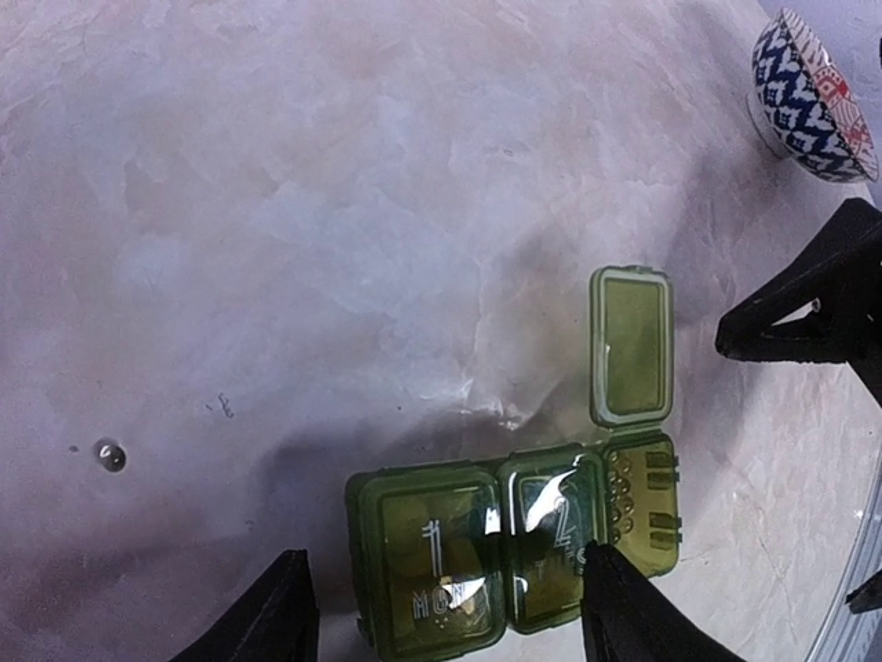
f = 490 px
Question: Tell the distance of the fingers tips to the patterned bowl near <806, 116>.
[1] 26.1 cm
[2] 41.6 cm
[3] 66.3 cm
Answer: [1]

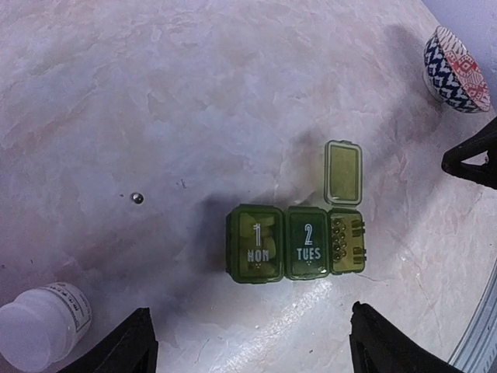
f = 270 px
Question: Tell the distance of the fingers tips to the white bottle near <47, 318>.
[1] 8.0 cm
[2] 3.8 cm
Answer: [1]

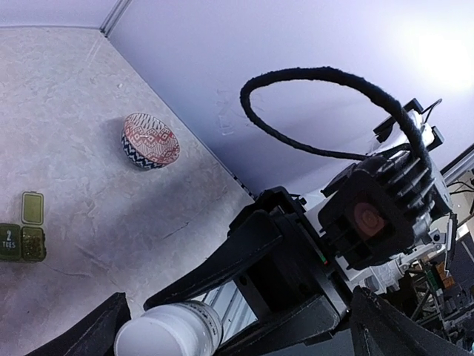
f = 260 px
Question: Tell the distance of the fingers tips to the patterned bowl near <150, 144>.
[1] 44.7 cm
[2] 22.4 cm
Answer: [1]

